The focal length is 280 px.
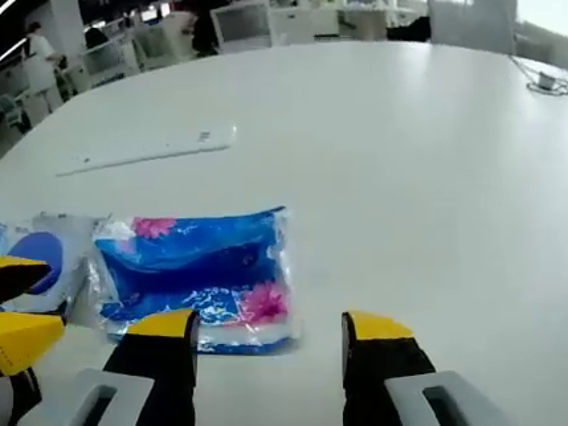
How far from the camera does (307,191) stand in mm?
246

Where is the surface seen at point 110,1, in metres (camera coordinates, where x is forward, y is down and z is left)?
(2.076, -2.430, 1.987)

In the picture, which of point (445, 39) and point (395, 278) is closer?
point (395, 278)

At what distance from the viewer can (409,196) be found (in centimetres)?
22.7

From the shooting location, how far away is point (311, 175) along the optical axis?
0.26 m

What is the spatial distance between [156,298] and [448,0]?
1251 millimetres

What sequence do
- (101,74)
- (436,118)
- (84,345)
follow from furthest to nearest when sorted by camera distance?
(101,74) → (436,118) → (84,345)

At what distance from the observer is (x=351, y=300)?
0.547 ft

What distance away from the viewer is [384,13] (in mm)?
2309

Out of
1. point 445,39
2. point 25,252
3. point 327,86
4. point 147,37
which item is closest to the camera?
point 25,252

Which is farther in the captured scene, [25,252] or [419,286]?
[25,252]

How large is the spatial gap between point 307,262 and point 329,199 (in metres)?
0.07

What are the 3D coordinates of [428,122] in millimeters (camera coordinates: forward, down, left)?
(318, -114, -191)

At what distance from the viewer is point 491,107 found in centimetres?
34.7

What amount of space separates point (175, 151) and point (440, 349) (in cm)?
33.7

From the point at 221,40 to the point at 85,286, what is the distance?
2146 mm

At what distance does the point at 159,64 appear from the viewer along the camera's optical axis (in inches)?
78.46

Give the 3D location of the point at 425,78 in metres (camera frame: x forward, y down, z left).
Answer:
(0.447, -0.251, -0.280)

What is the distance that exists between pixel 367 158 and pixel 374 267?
132 mm

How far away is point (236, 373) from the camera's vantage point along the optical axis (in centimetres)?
13.9

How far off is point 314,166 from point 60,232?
27.0 cm

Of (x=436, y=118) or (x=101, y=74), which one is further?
(x=101, y=74)

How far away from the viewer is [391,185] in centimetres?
23.9
